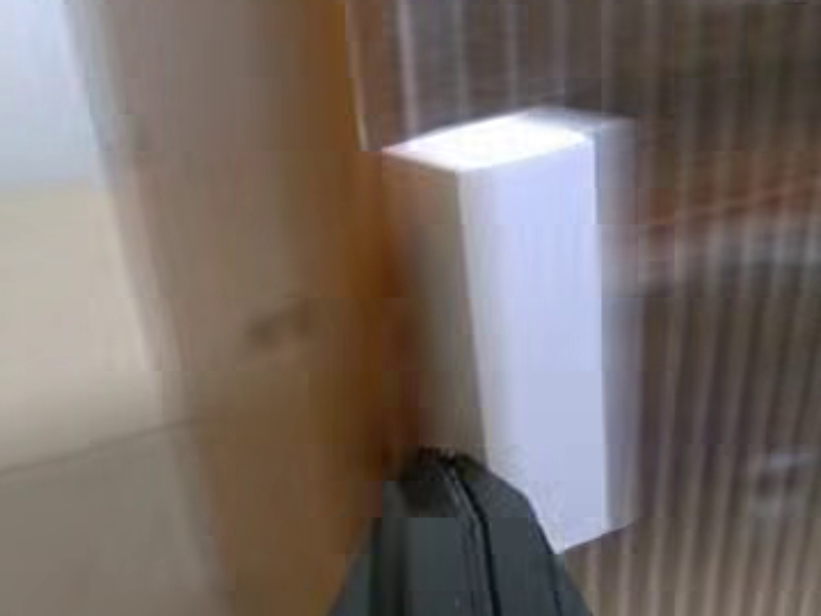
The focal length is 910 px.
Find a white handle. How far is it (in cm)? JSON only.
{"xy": [531, 317], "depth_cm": 9.7}
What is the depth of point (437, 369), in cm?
10.2
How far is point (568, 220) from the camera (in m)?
0.094
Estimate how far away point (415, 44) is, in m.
0.090
